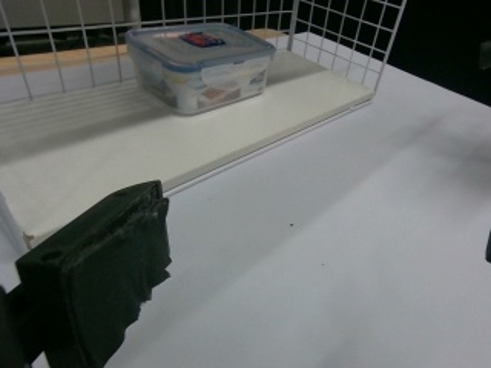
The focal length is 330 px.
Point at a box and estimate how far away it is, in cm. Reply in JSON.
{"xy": [201, 62], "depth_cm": 27.6}
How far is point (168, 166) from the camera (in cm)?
24.5
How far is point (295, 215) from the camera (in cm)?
25.1
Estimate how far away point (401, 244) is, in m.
0.247
